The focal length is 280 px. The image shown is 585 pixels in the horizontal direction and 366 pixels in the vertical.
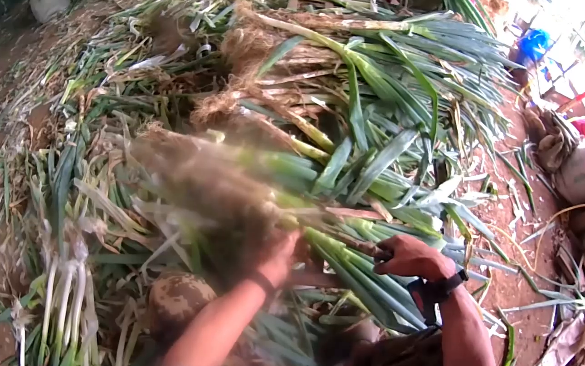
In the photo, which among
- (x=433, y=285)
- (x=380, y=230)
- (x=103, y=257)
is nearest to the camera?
(x=433, y=285)

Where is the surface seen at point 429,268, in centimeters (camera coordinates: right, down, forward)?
(21.9, 13.1, 38.8)

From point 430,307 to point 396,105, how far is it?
0.512 metres

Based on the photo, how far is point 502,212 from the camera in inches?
39.08

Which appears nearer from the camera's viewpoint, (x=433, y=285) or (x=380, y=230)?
(x=433, y=285)

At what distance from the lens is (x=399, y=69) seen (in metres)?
0.695

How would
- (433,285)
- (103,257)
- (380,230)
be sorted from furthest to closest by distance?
(103,257)
(380,230)
(433,285)

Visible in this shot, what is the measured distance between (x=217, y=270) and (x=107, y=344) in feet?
1.636

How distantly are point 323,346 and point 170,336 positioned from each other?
538 millimetres

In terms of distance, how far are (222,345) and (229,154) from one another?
0.392 metres

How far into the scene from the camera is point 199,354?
0.301 metres

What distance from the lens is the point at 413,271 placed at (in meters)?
0.412

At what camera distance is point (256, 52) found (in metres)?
0.718

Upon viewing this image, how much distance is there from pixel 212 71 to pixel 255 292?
102.8 centimetres

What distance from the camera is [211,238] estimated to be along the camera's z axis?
74.8 centimetres

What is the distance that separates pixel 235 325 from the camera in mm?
365

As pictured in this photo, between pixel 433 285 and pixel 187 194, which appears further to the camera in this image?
pixel 187 194

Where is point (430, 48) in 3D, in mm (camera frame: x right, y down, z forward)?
(414, -400, 685)

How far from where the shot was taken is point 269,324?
74.6cm

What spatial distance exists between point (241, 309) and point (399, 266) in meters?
0.265

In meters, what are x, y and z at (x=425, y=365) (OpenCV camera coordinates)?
(0.232, 0.300, 0.355)

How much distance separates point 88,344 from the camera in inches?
23.40

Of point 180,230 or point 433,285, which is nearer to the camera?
point 433,285
